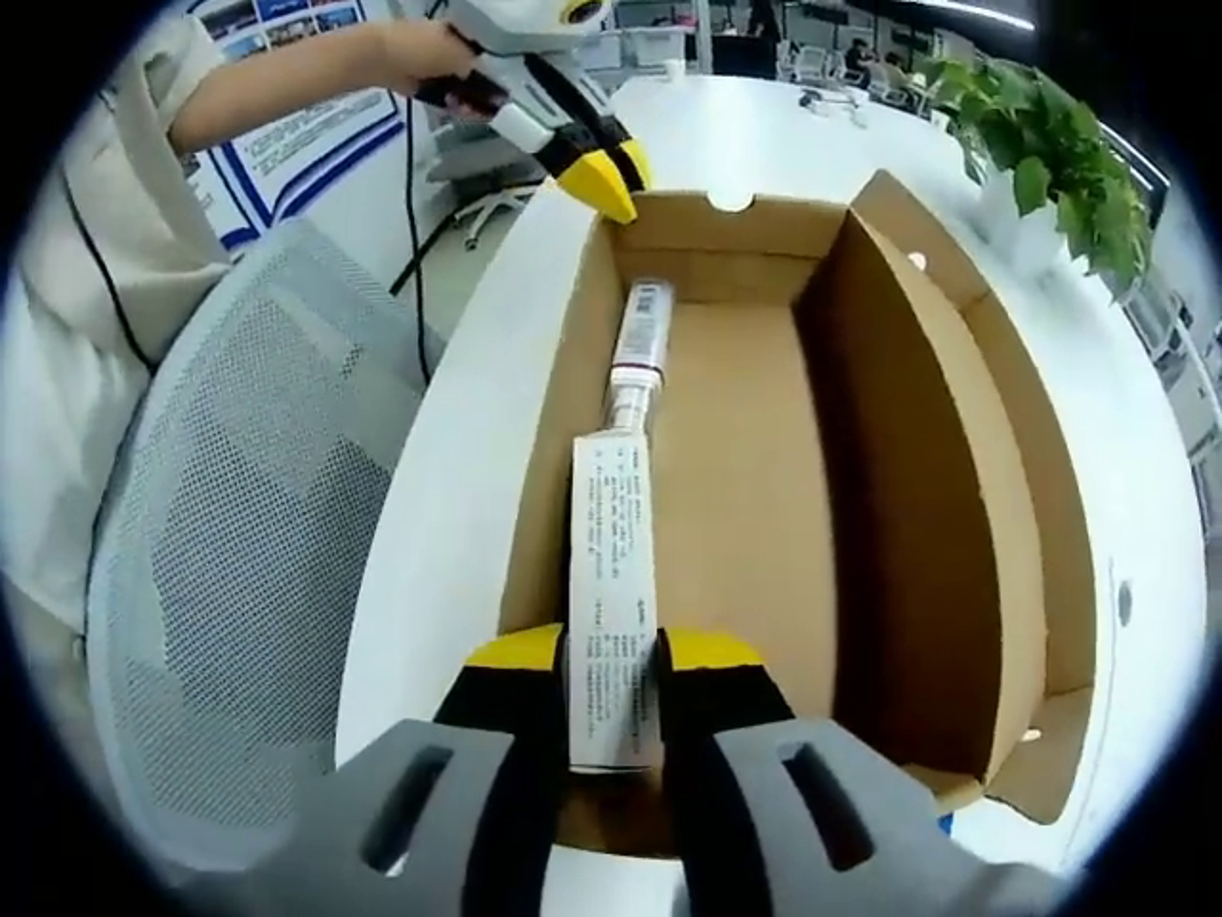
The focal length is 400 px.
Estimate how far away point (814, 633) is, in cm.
15.9
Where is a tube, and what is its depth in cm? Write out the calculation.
Position in the image: (644, 331)
Edges: (616, 351), (665, 358)
Size in the image = √((665 − 616)² + (358 − 351)²) = 49 px
Real size ≈ 2.7 cm
Distance = focal length × real size ÷ size in the image = 400 × 2.7 ÷ 49 = 22.0 cm
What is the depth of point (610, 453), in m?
0.15
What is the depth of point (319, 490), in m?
0.22
